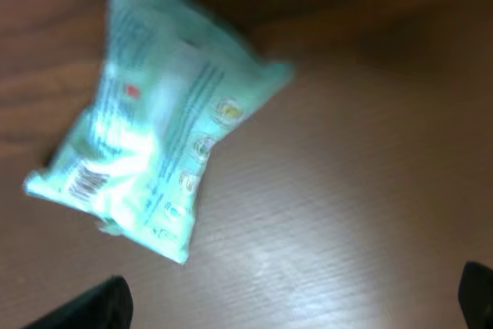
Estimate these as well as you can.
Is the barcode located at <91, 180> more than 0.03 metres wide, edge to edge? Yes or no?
no
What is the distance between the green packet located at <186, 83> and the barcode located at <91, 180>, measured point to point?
0.073 metres
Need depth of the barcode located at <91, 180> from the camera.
0.159 metres
